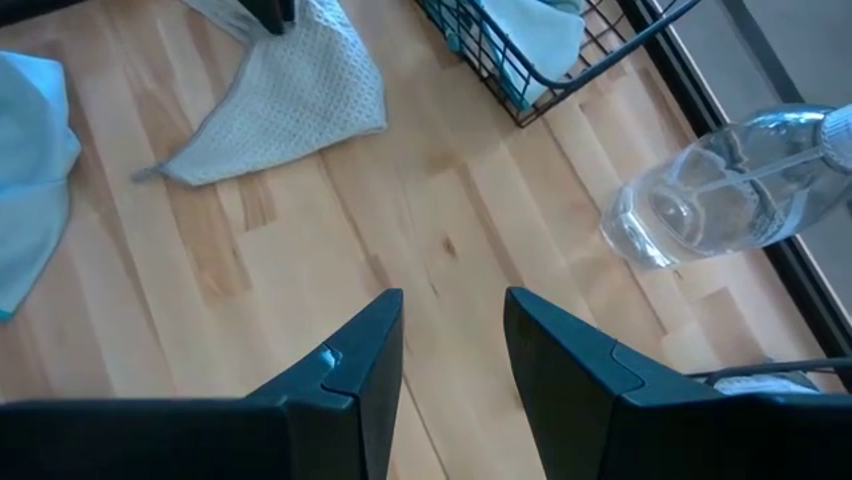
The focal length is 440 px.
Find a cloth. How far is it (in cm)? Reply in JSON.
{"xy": [40, 146], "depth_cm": 37.2}
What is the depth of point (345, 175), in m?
0.405
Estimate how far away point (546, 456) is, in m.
0.083
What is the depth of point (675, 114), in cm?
43.8
